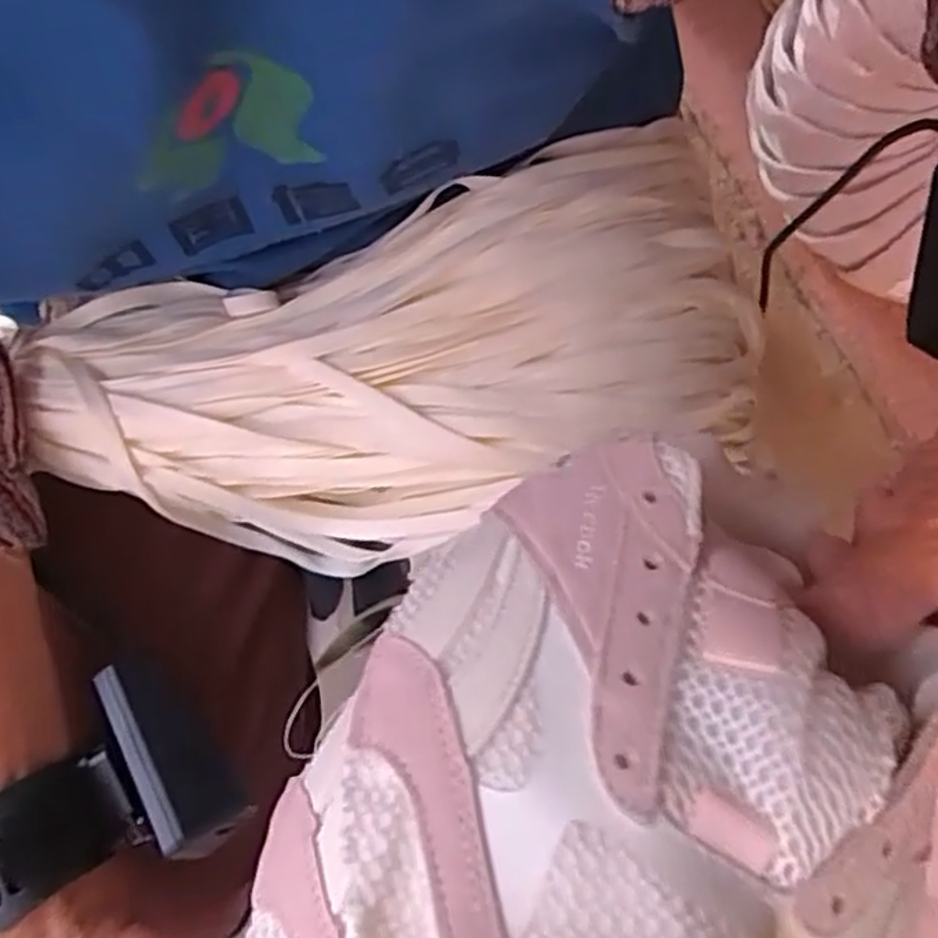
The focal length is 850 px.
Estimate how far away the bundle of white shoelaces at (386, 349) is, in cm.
36.3
